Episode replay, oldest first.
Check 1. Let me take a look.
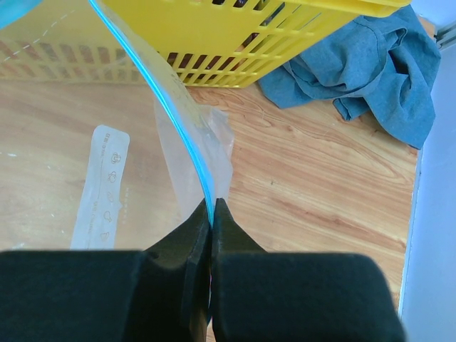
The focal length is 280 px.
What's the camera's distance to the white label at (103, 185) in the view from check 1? 329mm
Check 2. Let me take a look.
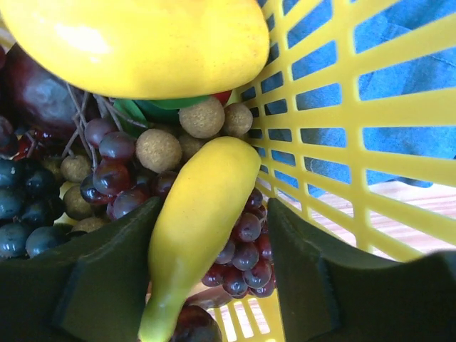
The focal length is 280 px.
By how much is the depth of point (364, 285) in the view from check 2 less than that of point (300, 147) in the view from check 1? 373mm
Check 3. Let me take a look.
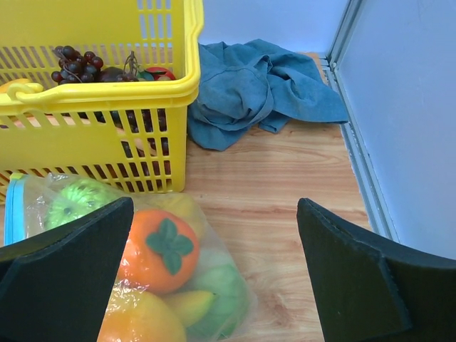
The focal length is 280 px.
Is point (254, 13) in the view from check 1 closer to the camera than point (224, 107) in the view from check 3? yep
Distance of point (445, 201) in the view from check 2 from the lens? 305mm
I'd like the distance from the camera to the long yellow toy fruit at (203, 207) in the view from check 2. 121mm
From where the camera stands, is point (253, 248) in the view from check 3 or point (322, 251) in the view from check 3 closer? point (322, 251) in the view from check 3
